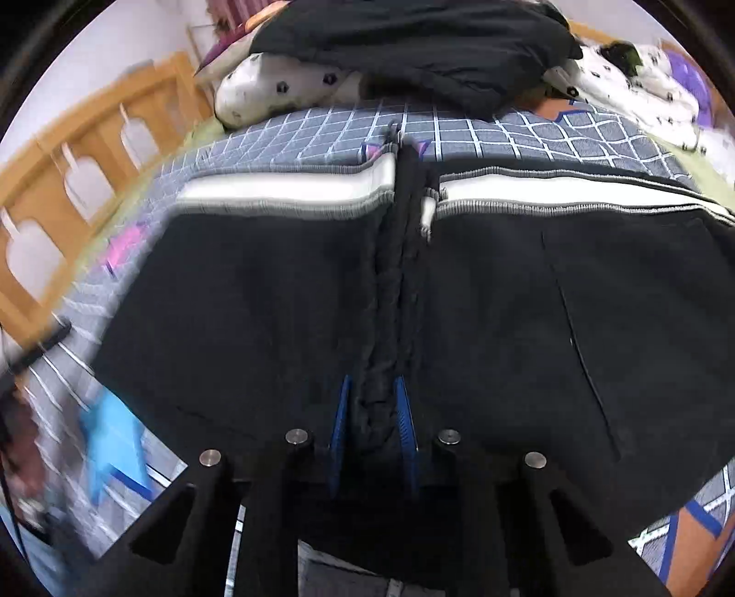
Prompt: Would you say the pants located at 505,321 lies more than 0.07 metres from where the camera is? Return JSON.
Response: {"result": true}

Prompt: Work out how far the surface at 498,250 is from the camera's viewpoint. Answer in meters. Return JSON.
Response: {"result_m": 0.149}

Prompt: The surface at 533,281 is how far from the camera (meters)? Return JSON.
Response: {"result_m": 0.133}

Prompt: Given the surface at 511,471 and the surface at 392,511, return the one farther from the camera. Return JSON.
Response: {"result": "surface at 392,511"}

Prompt: Judging by depth only, is the surface at 579,359 nearer to the viewer than the surface at 356,236? Return JSON.
Response: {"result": true}

Prompt: From where this photo was taken, how far away is the surface at 480,380 (meters)? Return JSON.
Response: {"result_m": 0.116}

Prompt: If you stretched a string from the pants located at 505,321 straight to the surface at 533,281, how long would it be (meters)? Return JSON.
Response: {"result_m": 0.030}

